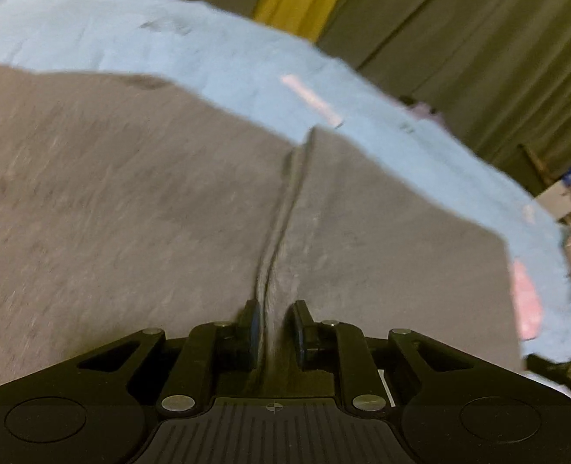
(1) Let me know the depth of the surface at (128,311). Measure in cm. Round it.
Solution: 14 cm
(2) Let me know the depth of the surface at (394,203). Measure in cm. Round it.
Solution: 23 cm
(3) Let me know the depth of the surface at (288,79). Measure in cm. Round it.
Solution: 35 cm
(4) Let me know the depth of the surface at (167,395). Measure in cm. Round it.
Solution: 6 cm
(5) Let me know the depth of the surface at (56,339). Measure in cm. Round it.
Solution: 12 cm
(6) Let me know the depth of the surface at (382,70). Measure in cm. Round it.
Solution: 105 cm
